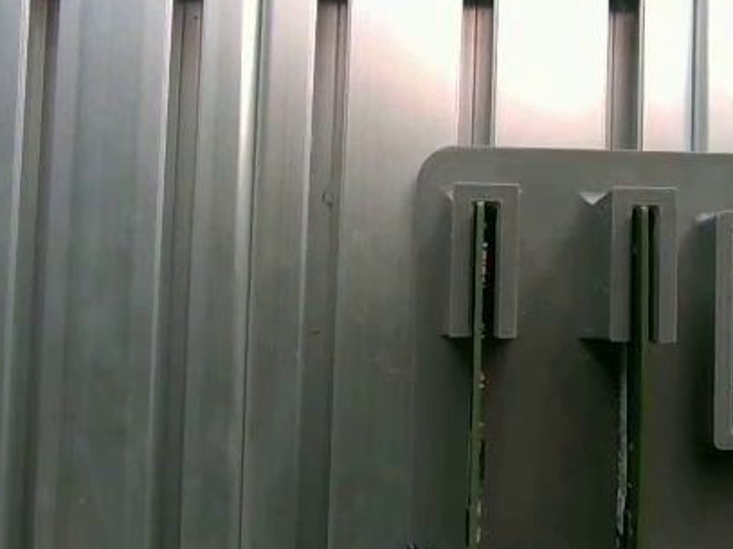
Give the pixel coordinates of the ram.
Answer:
(479, 384)

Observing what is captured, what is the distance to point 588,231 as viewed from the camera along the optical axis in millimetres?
179

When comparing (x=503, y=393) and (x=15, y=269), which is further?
(x=15, y=269)

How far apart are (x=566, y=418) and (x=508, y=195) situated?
60 millimetres

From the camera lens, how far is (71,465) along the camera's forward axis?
19.4cm

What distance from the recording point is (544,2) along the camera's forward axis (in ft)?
0.630

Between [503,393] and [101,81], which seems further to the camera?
[101,81]

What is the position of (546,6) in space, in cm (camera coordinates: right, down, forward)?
(4.9, -7.3, 19.2)

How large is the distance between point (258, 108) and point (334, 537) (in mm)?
116

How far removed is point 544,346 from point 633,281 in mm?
32

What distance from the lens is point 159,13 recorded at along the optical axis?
20.2 cm

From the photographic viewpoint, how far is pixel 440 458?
181mm

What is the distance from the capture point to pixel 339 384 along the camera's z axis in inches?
7.37

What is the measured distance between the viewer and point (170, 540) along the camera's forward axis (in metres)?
0.191

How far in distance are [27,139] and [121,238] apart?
0.129 ft

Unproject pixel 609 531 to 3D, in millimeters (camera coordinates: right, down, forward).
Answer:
(62, 66, 173)

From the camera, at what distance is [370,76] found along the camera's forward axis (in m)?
0.194
